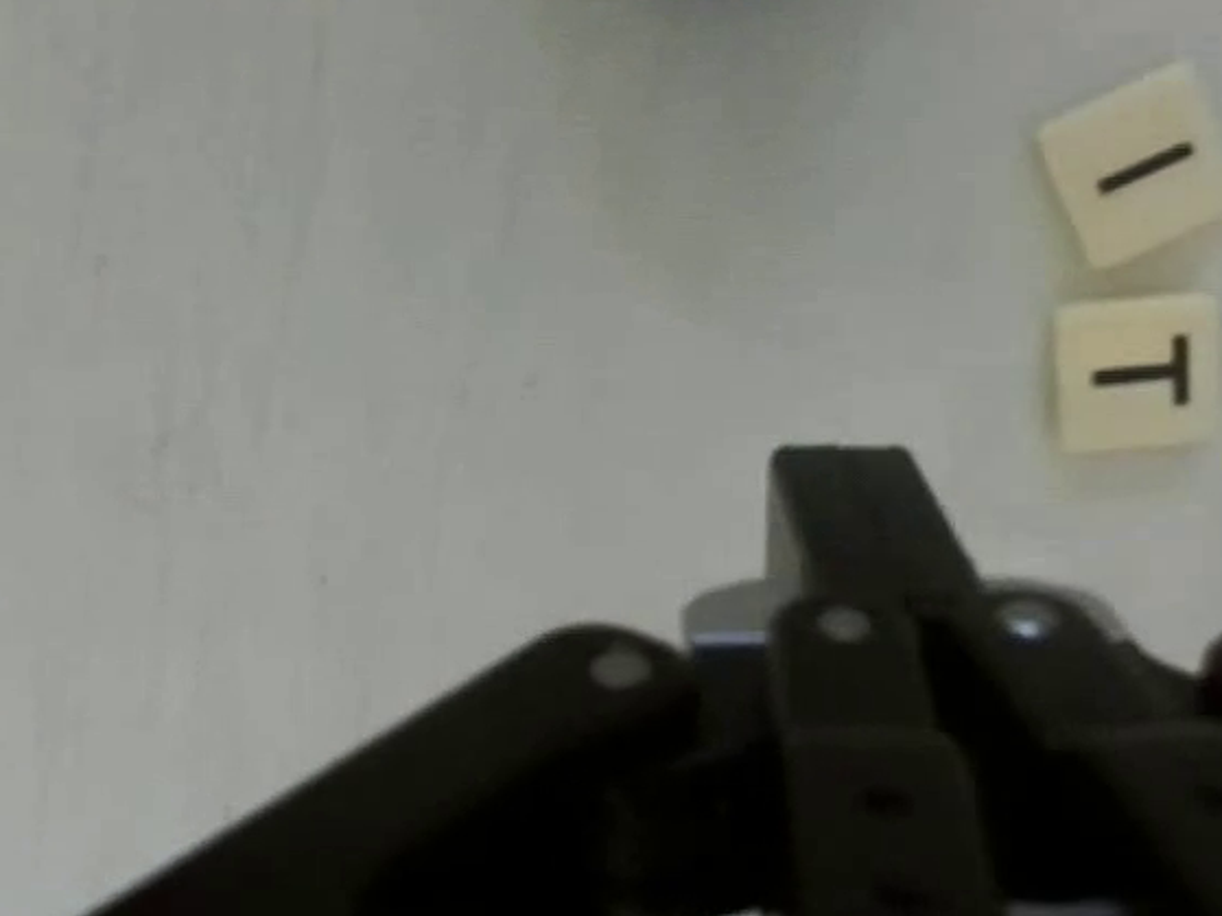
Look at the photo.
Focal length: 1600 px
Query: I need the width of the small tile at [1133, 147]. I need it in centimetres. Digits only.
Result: 1.9
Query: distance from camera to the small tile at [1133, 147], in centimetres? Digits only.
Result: 18.4
